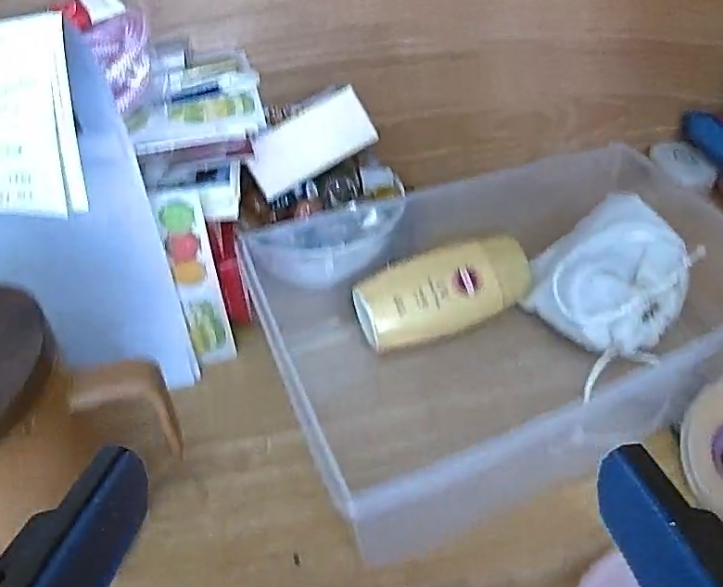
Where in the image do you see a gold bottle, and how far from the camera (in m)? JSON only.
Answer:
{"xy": [442, 293], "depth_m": 0.309}

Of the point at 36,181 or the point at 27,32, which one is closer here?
the point at 27,32

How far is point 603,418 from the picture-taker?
0.210 m

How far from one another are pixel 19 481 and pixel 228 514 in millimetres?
107

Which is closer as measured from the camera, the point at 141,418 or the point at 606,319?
the point at 141,418

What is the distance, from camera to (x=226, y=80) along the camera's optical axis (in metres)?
0.275

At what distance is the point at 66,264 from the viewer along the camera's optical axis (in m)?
0.250

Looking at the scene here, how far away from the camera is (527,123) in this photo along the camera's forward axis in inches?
16.24

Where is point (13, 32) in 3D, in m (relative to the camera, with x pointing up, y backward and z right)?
(0.083, -0.143, -0.111)

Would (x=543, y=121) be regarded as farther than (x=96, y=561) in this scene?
Yes

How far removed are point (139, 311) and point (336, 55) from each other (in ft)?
0.666

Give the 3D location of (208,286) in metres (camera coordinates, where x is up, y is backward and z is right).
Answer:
(0.004, -0.289, -0.080)

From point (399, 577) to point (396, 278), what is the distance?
158mm

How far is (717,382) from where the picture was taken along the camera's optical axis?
0.221 metres

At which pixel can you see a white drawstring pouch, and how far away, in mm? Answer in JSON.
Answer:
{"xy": [617, 273], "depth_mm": 296}

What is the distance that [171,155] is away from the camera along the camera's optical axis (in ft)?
0.809

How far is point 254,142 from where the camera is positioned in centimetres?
30.0

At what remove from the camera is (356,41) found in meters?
0.344

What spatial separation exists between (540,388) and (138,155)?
23.3cm
